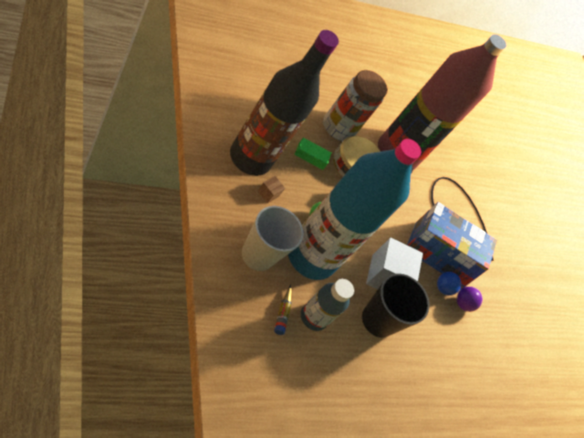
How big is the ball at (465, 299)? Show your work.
Actual size ≈ 4.1 cm
Edges: (456, 299), (482, 299)
Size in the image = 482 − 456 = 26 px
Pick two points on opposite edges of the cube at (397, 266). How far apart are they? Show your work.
Actual size ≈ 7.9 cm
Edges: (372, 261), (418, 271)
Size in the image = √((418 − 372)² + (271 − 261)²) = 47 px
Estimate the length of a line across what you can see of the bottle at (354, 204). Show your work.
Actual size ≈ 8.6 cm
Edges: (336, 186), (378, 229)
Size in the image = √((378 − 336)² + (229 − 186)²) = 60 px
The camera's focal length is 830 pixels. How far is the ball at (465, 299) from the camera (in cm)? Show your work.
Depth = focal length × actual size ÷ size in the image = 830 × 4.1 ÷ 26 = 130.9 cm
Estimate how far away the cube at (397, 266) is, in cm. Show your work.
Depth = focal length × actual size ÷ size in the image = 830 × 7.9 ÷ 47 = 139.5 cm
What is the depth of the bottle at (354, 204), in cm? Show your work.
Depth = focal length × actual size ÷ size in the image = 830 × 8.6 ÷ 60 = 119.0 cm
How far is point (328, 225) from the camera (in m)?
1.20
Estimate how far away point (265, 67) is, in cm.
149.3
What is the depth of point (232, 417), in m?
1.14
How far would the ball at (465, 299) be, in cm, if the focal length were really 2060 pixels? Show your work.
Depth = focal length × actual size ÷ size in the image = 2060 × 4.1 ÷ 26 = 324.8 cm
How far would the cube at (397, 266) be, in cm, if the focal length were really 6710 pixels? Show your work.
Depth = focal length × actual size ÷ size in the image = 6710 × 7.9 ÷ 47 = 1127.9 cm
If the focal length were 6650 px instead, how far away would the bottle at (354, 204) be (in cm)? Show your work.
Depth = focal length × actual size ÷ size in the image = 6650 × 8.6 ÷ 60 = 953.2 cm
